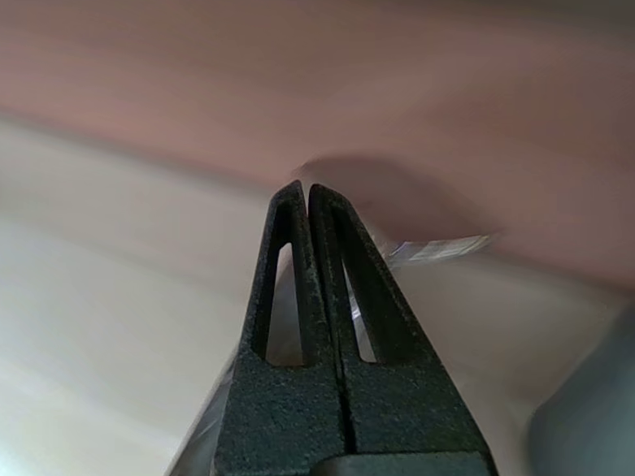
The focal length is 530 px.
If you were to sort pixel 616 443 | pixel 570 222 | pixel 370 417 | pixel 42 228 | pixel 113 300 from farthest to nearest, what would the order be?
pixel 42 228 → pixel 113 300 → pixel 570 222 → pixel 616 443 → pixel 370 417

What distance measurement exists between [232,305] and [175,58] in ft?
0.507

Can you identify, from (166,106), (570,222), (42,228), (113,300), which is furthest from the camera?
(42,228)

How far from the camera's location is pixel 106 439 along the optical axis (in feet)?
0.891

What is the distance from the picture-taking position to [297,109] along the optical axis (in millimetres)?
260

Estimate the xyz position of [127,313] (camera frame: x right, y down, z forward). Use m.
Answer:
(-0.121, 0.048, 0.324)

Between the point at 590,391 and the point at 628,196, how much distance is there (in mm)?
85

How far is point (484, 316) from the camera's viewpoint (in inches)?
11.40

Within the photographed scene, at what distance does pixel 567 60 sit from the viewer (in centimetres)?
20.5

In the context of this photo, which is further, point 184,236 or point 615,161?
point 184,236

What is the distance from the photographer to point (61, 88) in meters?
0.306

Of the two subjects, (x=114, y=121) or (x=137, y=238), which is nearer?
(x=114, y=121)

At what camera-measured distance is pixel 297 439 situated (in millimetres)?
71

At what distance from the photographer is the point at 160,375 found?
29.6cm

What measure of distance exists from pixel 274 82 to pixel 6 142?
0.687 feet

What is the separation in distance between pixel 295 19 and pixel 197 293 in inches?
7.32

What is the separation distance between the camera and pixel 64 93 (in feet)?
1.009

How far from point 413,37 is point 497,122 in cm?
5.2

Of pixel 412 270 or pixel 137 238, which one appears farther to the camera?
pixel 137 238

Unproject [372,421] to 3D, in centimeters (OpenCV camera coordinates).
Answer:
(0.7, 2.5, 7.2)

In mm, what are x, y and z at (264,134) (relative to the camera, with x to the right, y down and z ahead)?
(-29, -55, 277)

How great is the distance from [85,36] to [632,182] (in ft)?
0.909

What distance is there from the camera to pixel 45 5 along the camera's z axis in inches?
10.57
